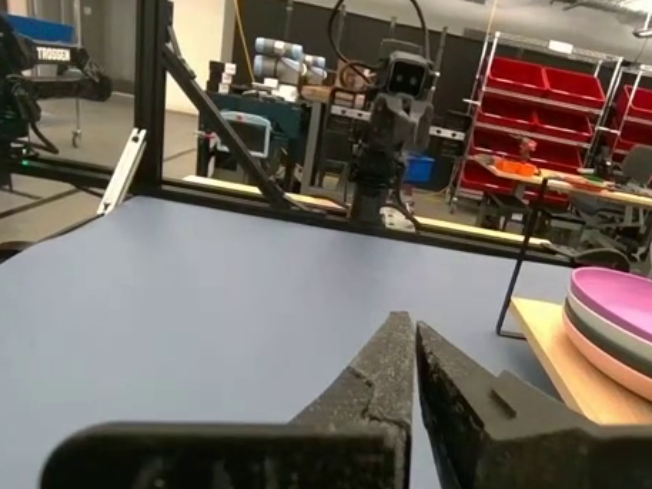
Which is further into the scene, the spot at pixel <391, 103> or the spot at pixel <280, 349>?
=> the spot at pixel <391, 103>
what is distance of the spot at pixel <375, 398> to the camera
=> 6.5 cm
The spot at pixel <561, 127> is how far from the camera?
=> 354.1 cm
For this photo, is the spot at pixel <149, 377> or the spot at pixel <421, 63> closer to the camera?
=> the spot at pixel <149, 377>
If I'm looking through this camera, how far away is the spot at pixel <538, 63>?
=> 370.1 cm
